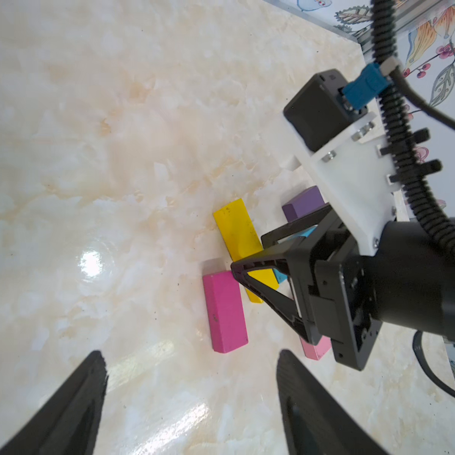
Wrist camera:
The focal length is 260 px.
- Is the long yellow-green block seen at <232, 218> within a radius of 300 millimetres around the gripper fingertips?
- yes
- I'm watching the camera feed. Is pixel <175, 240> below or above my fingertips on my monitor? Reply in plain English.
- In the camera image, pixel <175, 240> is above the fingertips.
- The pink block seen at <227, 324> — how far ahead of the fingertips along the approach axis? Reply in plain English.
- The forward offset of the pink block seen at <227, 324> from the gripper's fingertips along the approach axis is 92 millimetres.
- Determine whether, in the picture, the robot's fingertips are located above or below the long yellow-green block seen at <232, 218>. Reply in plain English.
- The robot's fingertips appear below the long yellow-green block seen at <232, 218> in the picture.
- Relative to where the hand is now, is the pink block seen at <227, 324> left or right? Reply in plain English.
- From the hand's current position, the pink block seen at <227, 324> is to the right.
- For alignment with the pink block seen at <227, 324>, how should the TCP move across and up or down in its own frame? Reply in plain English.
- In the gripper frame, pointing the fingers straight at the pink block seen at <227, 324> calls for a shift of 29 millimetres to the right and 80 millimetres down.
